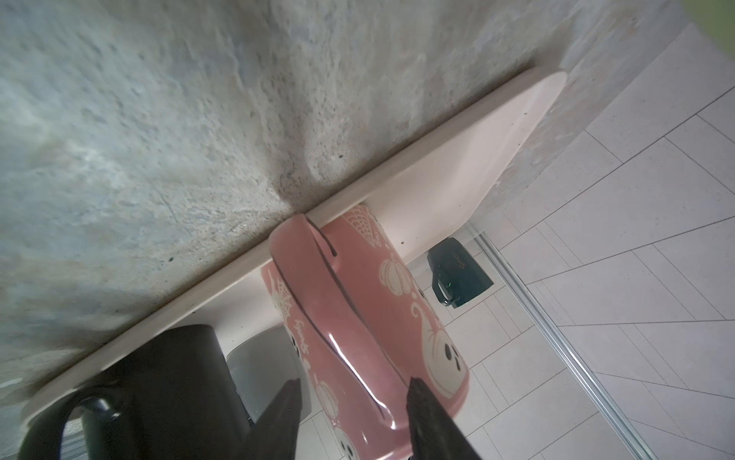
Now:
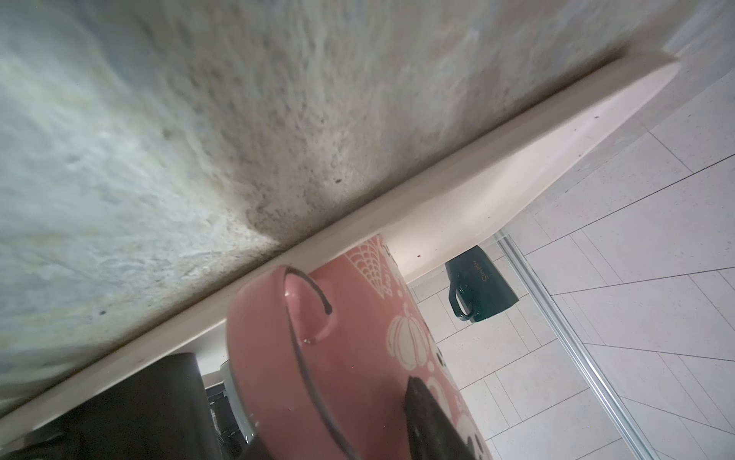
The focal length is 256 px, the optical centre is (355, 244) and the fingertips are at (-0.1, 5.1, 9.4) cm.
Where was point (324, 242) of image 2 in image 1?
[329, 205]
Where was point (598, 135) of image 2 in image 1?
[528, 127]
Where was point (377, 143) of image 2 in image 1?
[367, 127]
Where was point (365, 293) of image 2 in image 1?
[360, 243]
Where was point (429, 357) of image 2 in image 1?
[413, 290]
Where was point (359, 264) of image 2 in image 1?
[354, 223]
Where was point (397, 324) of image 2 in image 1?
[386, 265]
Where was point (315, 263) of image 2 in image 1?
[323, 221]
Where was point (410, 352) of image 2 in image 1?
[397, 284]
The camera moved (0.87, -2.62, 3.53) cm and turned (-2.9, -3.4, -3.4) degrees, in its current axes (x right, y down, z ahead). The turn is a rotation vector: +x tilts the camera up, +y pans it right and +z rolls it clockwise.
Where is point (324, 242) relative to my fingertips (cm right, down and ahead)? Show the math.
Match in image 1: (329, 205)
Lens distortion: small
Without the rotation = (329, 205) rotated by (2.9, 3.4, 3.4) degrees = (347, 191)
Disparity in y = 191 - 242 = -51 px
Pixels from centre = 191 - 244 = -53 px
Depth = (focal length * move down - pixels from centre * move ahead) / disparity = (256 * (-2.62) - (-53) * 3.53) / (-51) = (-670.72 - (-187.09)) / (-51) = -483.63 / (-51) = 9.5 cm
Right of the camera = (x - centre x) * depth / focal length = (324 - 355) * 9.5 / 256 = -1.2 cm
Down from the camera = (y - centre y) * depth / focal length = (242 - 244) * 9.5 / 256 = -0.1 cm
From the fingertips = (right, down, depth) - fingertips = (-1.2, -0.1, 9.5) - (-0.1, 5.1, 9.4) = (-1.1, -5.2, 0.1) cm
Between the fingers? no
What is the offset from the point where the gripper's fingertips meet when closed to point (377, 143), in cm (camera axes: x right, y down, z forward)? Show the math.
Match in image 1: (367, 127)
Lens distortion: small, but non-square pixels can throw off triangulation
Estimated depth ~ 8.0 cm
Right of the camera ~ 0.7 cm
Down from the camera ~ -2.9 cm
From the fingertips = (right, down, depth) - fingertips = (0.7, -2.9, 8.0) - (-0.1, 5.1, 9.4) = (0.8, -8.0, -1.4) cm
Between the fingers? no
